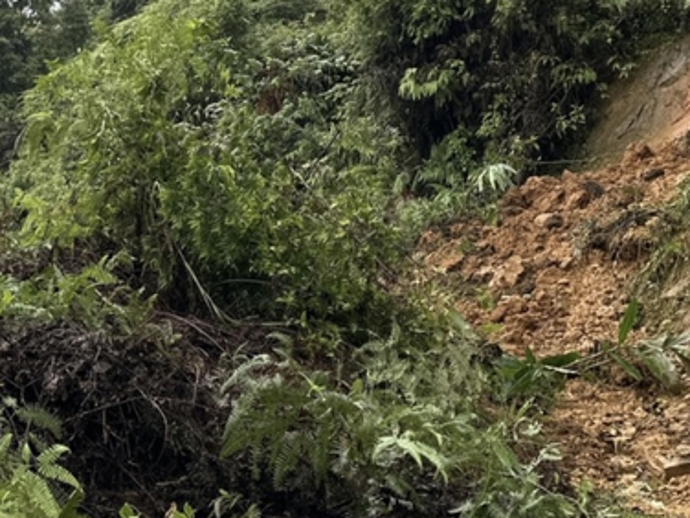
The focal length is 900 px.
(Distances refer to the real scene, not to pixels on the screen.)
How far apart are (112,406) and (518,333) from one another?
4346mm

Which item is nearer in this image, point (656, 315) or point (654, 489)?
point (654, 489)

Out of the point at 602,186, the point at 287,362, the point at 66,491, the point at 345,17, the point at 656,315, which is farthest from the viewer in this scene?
the point at 345,17

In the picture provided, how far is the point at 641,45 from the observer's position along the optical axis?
11.4 metres

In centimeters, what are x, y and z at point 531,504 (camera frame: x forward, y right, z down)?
(366, 75, 100)

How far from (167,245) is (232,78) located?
196cm

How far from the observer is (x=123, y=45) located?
237 inches

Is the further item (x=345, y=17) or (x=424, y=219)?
(x=345, y=17)

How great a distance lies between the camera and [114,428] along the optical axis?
12.4 feet

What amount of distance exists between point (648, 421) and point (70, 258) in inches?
144

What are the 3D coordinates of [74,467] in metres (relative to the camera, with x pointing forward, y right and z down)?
(3.64, -1.14, 0.88)

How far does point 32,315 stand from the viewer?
400 cm

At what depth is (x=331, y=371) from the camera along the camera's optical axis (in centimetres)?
503

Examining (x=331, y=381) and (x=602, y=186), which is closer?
(x=331, y=381)

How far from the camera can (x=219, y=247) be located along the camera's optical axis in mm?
5338

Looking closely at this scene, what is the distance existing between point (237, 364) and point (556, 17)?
8.32 metres

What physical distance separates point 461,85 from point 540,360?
6695 mm

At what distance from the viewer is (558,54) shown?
1163 centimetres

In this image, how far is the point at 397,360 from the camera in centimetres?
525

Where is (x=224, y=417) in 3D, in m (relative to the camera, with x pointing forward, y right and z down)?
(3.88, -0.53, 0.70)

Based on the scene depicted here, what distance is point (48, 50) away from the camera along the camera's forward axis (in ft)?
94.9

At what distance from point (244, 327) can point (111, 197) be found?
1.21m

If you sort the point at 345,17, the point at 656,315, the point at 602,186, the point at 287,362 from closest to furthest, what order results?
the point at 287,362 < the point at 656,315 < the point at 602,186 < the point at 345,17
